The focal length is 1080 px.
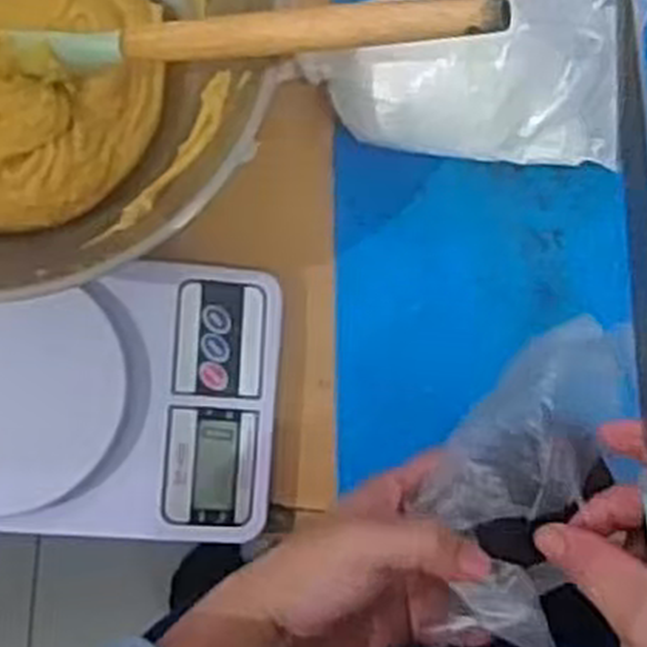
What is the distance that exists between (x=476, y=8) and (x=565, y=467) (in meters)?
0.182

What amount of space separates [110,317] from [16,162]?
8.7 centimetres

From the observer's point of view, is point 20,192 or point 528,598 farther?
point 20,192

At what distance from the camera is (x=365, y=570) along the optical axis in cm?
41.8

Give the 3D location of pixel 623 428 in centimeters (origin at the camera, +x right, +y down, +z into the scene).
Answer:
(11.4, 4.0, 40.5)

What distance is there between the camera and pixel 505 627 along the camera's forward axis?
418 millimetres

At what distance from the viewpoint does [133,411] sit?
550 mm

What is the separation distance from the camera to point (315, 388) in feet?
1.886

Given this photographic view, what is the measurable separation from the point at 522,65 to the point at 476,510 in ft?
0.761

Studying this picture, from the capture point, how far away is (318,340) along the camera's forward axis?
576 millimetres

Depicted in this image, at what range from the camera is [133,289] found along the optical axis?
0.552 m

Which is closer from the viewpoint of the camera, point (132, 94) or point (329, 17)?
point (329, 17)

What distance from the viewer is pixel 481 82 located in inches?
20.97

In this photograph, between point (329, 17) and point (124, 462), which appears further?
point (124, 462)

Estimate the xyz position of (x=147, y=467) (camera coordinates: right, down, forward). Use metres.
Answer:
(-0.088, 0.072, 0.548)

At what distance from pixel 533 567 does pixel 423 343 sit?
173 mm

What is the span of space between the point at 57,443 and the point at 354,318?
0.163 meters

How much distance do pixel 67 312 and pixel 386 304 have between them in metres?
0.162

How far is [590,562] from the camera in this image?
0.388 metres

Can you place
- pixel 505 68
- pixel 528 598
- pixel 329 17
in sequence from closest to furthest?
pixel 528 598
pixel 329 17
pixel 505 68

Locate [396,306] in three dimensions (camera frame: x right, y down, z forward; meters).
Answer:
(0.038, -0.009, 0.569)

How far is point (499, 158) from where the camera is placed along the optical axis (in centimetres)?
56.4

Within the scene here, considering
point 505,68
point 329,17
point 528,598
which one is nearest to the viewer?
point 528,598
